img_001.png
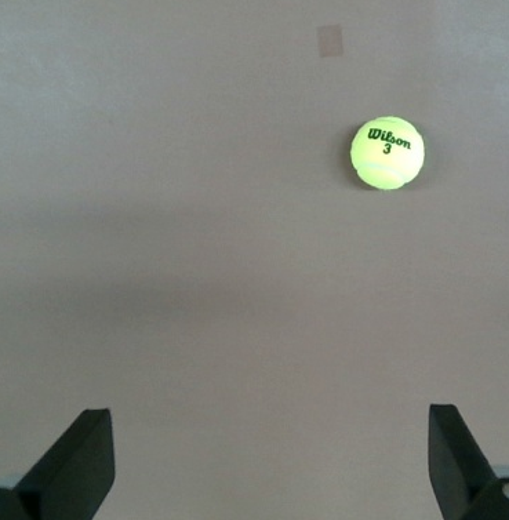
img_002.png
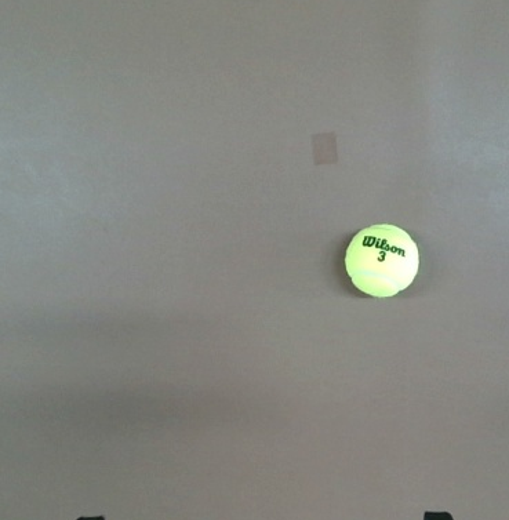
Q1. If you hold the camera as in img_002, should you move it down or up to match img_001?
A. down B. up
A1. A. down

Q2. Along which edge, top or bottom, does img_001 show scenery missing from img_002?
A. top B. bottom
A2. B. bottom

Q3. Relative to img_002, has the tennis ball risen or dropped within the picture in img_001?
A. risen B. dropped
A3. A. risen

